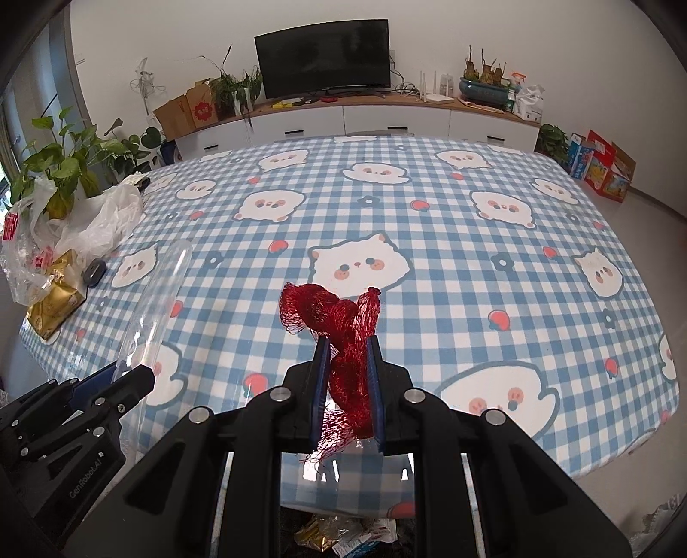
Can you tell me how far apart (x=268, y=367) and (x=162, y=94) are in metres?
2.151

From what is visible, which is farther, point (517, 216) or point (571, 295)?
point (517, 216)

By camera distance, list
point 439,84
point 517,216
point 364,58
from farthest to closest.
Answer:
point 439,84
point 364,58
point 517,216

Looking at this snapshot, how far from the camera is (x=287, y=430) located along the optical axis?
0.062 m

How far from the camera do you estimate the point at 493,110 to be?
3.521 feet

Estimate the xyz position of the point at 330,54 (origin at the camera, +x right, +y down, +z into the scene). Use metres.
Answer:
(-0.107, -1.202, 1.032)

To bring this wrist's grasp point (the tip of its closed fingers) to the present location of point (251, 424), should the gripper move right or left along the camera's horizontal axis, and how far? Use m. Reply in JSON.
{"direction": "left", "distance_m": 0.027}

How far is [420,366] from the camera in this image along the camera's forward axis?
0.660 ft

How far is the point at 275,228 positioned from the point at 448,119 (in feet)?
4.247

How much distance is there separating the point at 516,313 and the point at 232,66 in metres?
1.847

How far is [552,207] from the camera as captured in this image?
1.084 ft

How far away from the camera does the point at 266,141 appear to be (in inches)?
52.92

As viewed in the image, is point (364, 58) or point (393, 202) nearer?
point (393, 202)

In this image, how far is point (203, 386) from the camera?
7.78 inches

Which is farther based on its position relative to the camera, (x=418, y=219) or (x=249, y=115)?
(x=249, y=115)

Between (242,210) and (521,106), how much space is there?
1556mm

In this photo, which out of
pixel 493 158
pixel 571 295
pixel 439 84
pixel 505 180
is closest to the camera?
pixel 571 295

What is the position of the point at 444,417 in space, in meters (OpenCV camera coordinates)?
(0.026, 0.038, 0.063)

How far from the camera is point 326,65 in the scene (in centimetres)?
108.4

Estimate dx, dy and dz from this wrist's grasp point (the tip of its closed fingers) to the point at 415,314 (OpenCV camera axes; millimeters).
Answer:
(58, -5, 104)

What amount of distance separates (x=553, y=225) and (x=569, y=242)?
3.8cm

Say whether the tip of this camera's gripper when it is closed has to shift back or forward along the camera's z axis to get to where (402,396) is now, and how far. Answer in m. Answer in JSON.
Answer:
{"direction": "back", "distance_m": 0.056}

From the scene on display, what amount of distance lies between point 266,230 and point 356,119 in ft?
3.931

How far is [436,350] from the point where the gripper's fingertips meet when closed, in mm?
110

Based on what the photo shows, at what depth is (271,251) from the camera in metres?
0.299

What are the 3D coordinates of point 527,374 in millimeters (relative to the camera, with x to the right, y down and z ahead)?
(154, 83, 183)

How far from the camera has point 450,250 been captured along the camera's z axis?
0.280 metres
